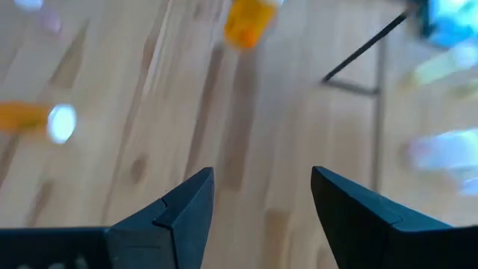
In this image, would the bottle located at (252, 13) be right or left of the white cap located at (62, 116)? right
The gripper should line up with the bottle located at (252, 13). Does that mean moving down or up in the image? up
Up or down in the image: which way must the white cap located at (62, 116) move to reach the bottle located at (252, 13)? up
